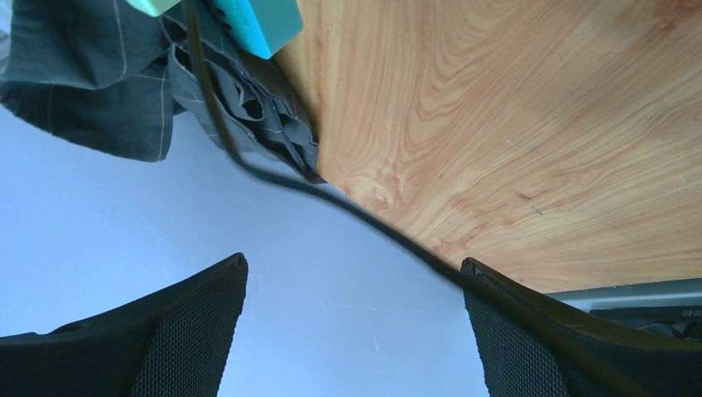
[request] Give an estimate of the distance between the spot at pixel (57, 342) and the spot at pixel (643, 110). (in mm)
[reply] 181
[request] Give an estimate of the distance between the spot at pixel (444, 290) and the spot at pixel (175, 216). (in mm)
[reply] 374
[request] Give an estimate of the distance between the spot at pixel (440, 362) and the spot at pixel (595, 90). (in mm)
[reply] 409
[request] does the spot at pixel (444, 290) sit further than 200 mm away from the lens
Return a boolean.
[reply] true
